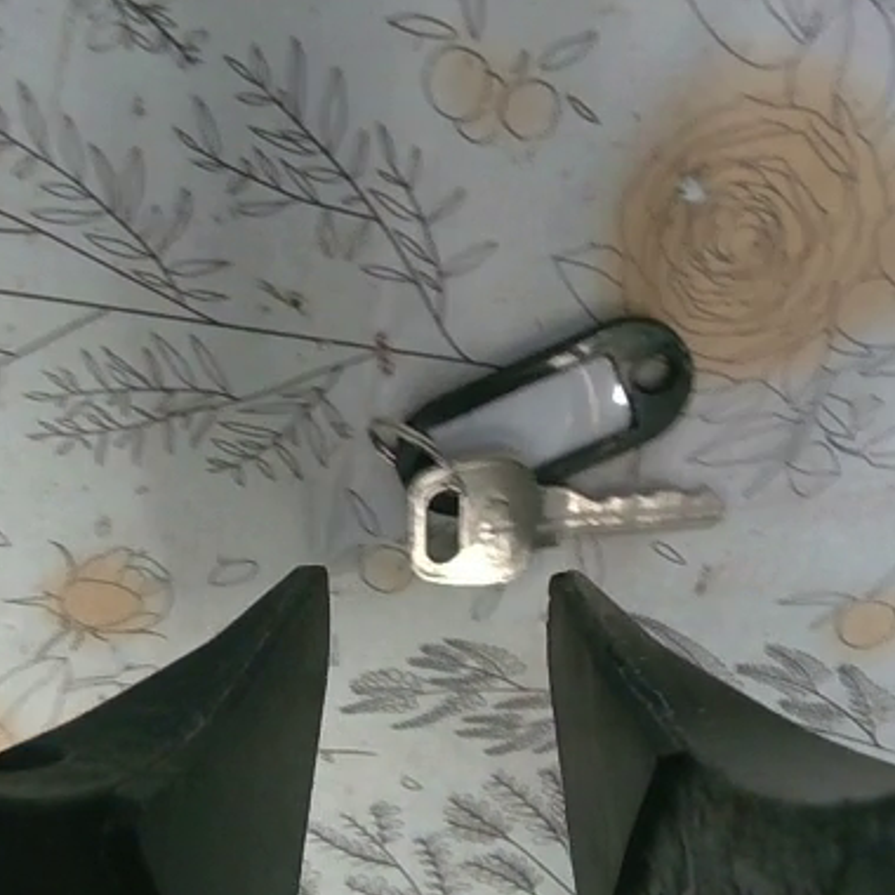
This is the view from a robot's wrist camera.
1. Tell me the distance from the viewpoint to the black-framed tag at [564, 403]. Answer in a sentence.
The distance between the lens and the black-framed tag at [564, 403] is 145 mm.
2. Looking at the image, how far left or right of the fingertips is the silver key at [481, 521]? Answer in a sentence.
Measured sideways from the fingers, the position of the silver key at [481, 521] is 7 mm right.
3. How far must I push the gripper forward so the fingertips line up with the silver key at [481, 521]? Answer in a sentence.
In the gripper's forward direction, the gap from the tips to the silver key at [481, 521] measures 10 mm.
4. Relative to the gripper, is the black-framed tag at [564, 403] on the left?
No.
